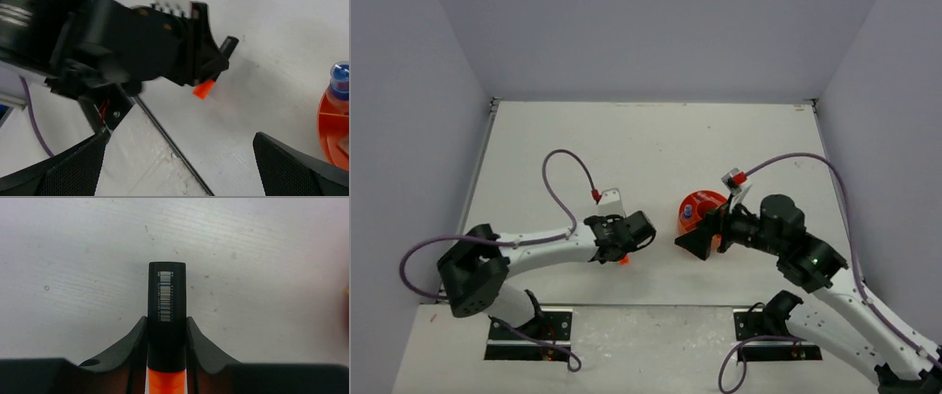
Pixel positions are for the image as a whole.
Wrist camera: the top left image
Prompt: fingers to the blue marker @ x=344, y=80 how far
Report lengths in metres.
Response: 0.137 meters

